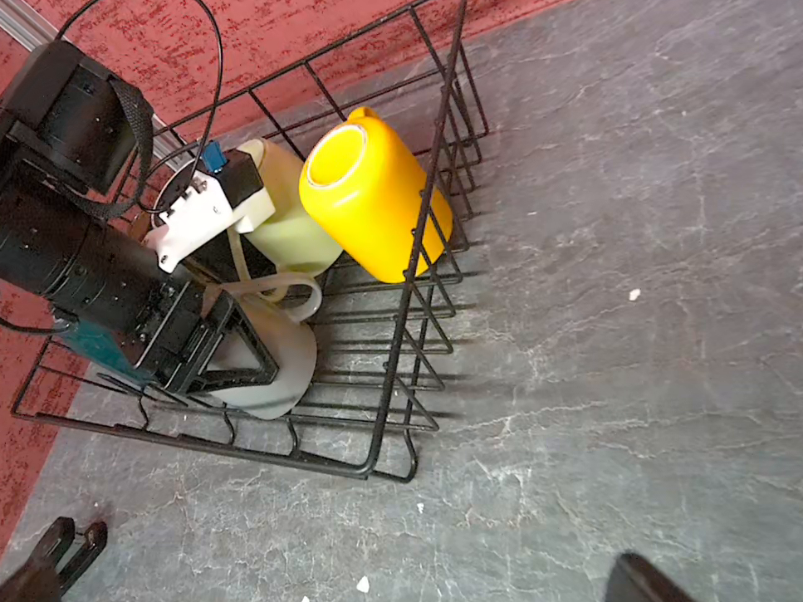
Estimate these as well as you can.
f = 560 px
* **the dish rack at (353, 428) lateral position vs fingertips (mm; positive means right):** +20
* **tool tip to the glossy yellow mug (mm):** 293
* **the dish rack camera range (mm):** 429
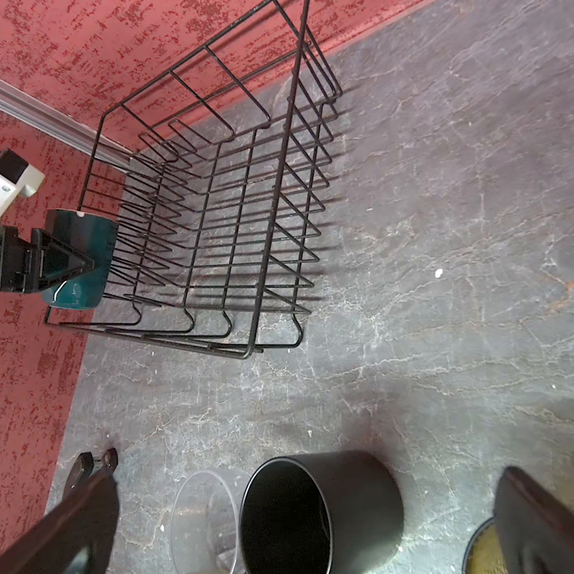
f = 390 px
* **the black mug lateral position vs fingertips (mm; positive means right):** +18
* **the black mug camera range (mm):** 229
